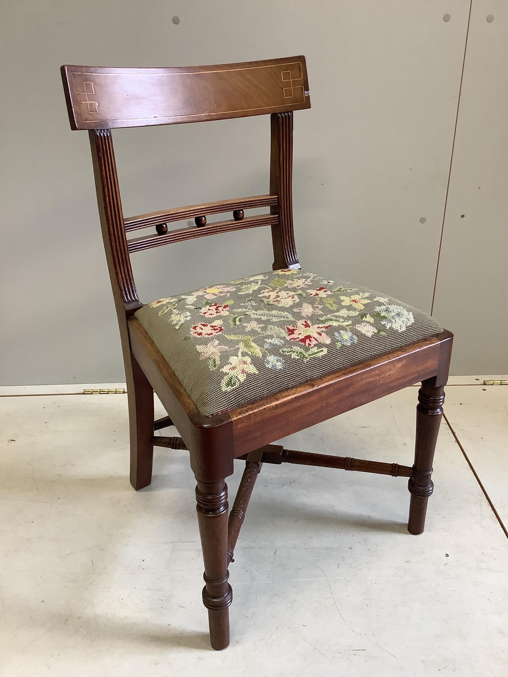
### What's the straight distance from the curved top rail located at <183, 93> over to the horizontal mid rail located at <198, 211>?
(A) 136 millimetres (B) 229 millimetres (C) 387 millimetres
(B) 229 millimetres

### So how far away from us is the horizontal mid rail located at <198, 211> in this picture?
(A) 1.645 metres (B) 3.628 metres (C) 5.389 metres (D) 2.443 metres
(A) 1.645 metres

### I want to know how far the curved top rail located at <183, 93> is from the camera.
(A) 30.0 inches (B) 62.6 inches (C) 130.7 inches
(B) 62.6 inches

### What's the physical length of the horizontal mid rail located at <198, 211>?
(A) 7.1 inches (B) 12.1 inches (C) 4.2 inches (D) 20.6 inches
(B) 12.1 inches

